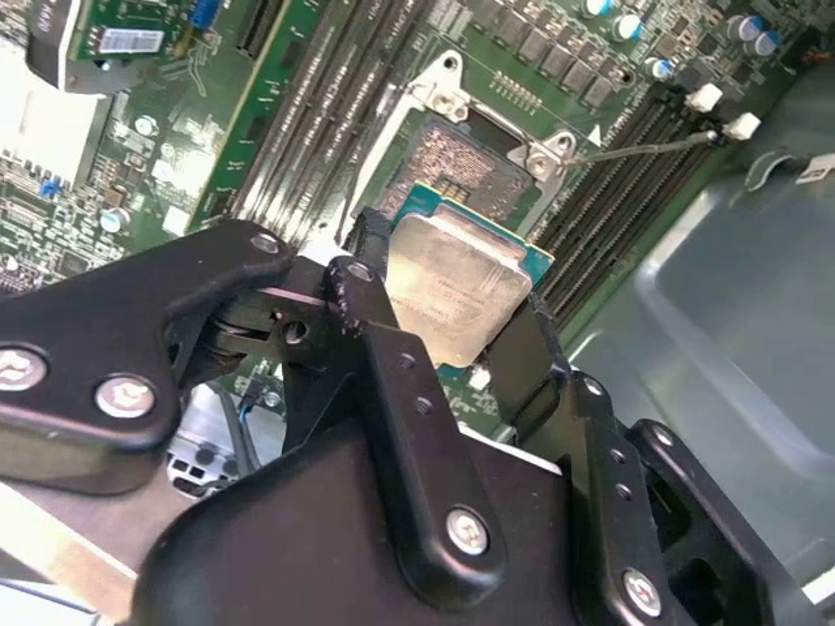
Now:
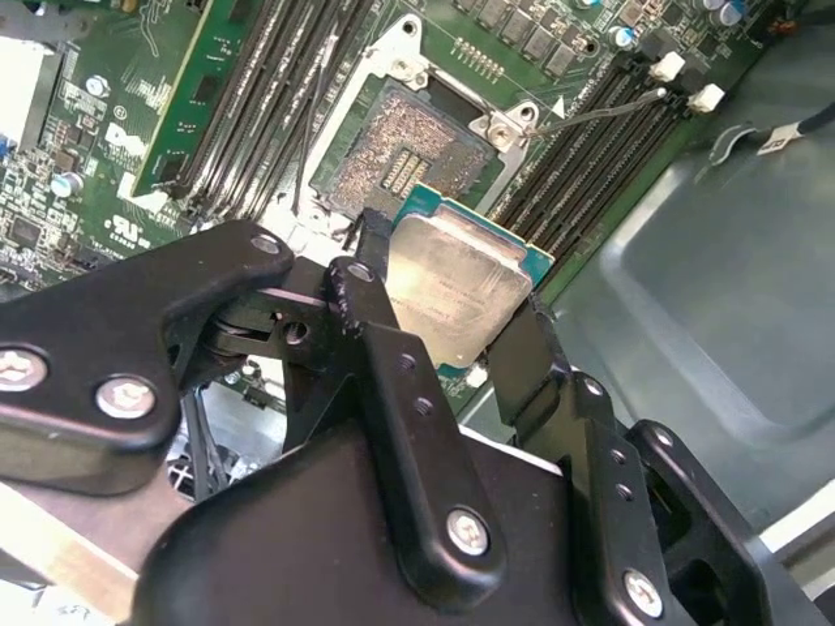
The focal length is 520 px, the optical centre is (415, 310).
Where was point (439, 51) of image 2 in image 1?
[478, 85]
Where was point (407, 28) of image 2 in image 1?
[448, 63]
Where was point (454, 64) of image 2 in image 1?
[493, 97]
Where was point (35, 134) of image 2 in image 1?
[86, 173]
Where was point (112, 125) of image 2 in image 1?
[159, 162]
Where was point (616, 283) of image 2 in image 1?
[651, 304]
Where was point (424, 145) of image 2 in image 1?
[464, 175]
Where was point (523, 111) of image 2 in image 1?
[560, 140]
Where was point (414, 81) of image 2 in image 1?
[454, 114]
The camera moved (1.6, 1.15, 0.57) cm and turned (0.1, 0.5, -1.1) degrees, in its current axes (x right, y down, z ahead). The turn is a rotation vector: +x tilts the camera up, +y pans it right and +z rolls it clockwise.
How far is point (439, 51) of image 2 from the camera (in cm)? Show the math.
Same point in image 1: (478, 85)
Lens distortion: small
Corrected for the turn = (478, 85) rotated by (-0.1, -0.5, 1.1) degrees = (478, 88)
Disparity in x = 478 − 439 = 39 px
Pixels from centre = 478 − 415 = 63 px
Depth = (focal length × move right − pixels from centre × move ahead) ÷ disparity = (520 × 1.6 − 63 × 0.57) ÷ 39 = (832 − 35.91) ÷ 39 = 796.09 ÷ 39 = 20.4 cm
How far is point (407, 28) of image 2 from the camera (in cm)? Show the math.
Same point in image 1: (448, 63)
Lens distortion: small
Corrected for the turn = (448, 63) rotated by (-0.1, -0.5, 1.1) degrees = (448, 65)
Disparity in x = 448 − 407 = 41 px
Pixels from centre = 448 − 415 = 33 px
Depth = (focal length × move right − pixels from centre × move ahead) ÷ disparity = (520 × 1.6 − 33 × 0.57) ÷ 41 = (832 − 18.81) ÷ 41 = 813.19 ÷ 41 = 19.8 cm
